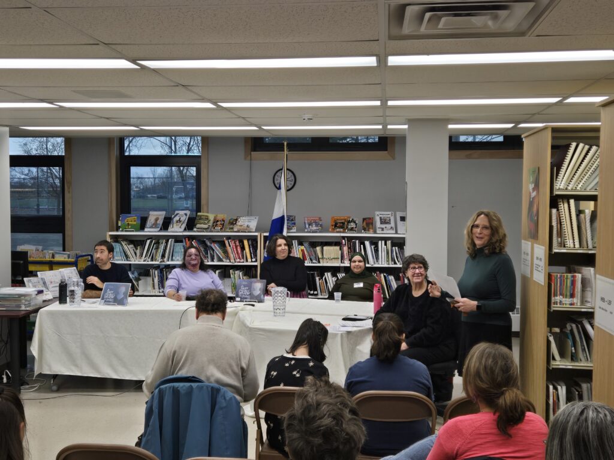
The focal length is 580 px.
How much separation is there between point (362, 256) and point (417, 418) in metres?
3.38

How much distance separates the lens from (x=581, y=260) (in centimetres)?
429

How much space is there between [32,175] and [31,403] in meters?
4.45

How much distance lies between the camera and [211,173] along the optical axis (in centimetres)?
830

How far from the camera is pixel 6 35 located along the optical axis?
117 inches

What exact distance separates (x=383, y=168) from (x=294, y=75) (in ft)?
14.3

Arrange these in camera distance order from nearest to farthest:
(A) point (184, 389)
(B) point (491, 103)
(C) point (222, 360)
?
(A) point (184, 389) < (C) point (222, 360) < (B) point (491, 103)

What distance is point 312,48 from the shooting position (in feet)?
10.5

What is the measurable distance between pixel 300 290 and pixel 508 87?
2988mm

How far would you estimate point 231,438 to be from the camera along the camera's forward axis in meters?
2.66

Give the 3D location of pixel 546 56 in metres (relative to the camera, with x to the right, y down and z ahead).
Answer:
(1.41, -1.02, 3.41)

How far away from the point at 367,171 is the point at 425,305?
12.4ft

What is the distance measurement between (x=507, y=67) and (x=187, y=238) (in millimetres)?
5324

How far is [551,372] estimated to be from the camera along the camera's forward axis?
4258mm

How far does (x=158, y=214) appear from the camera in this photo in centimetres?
809

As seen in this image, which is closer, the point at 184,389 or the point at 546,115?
the point at 184,389

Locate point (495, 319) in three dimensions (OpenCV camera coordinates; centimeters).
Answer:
(140, 66, 429)

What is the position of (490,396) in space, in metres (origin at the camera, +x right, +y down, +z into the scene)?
(0.67, 0.61, 2.12)

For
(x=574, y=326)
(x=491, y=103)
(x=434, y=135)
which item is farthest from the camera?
(x=434, y=135)

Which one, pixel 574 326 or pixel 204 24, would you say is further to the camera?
pixel 574 326

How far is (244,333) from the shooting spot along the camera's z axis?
16.3 ft

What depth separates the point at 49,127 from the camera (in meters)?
6.93

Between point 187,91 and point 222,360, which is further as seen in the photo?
point 187,91
